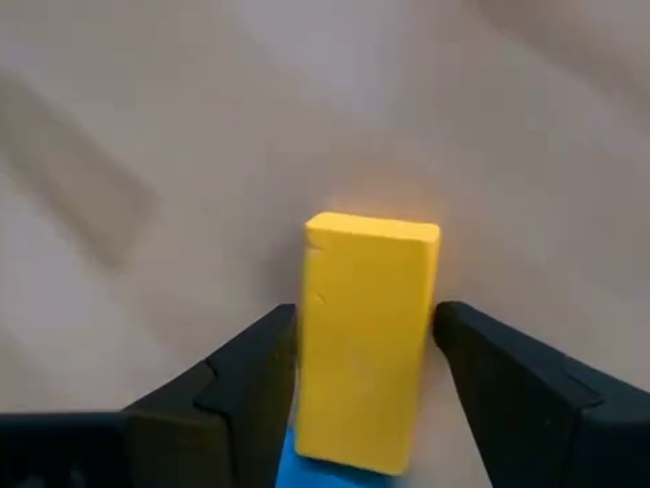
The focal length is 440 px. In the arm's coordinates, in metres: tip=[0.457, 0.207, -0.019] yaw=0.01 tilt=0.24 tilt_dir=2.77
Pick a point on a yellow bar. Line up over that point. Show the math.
Yellow bar: pixel (371, 255)
Where the gripper would land: (381, 319)
Offset right in the image ≈ -0.002 m
Offset up in the image ≈ 0.018 m
Image right, in the arm's axes = (cos(yaw), sin(yaw)) = (cos(0.01), sin(0.01)) = (1.000, 0.010)
Image up, in the arm's axes = (-sin(yaw), cos(yaw)) = (-0.010, 1.000)
Move = offset right × image right + offset up × image up = -0.002 × (1.000, 0.010) + 0.018 × (-0.010, 1.000) = (-0.002, 0.018) m
New position = tip + move = (0.457, 0.207) + (-0.002, 0.018) = (0.455, 0.225) m
Distance to move = √((-0.002)² + 0.018²) = 0.018 m
Already lined up (within 0.02 m)? 0.018 < 0.02, so yes
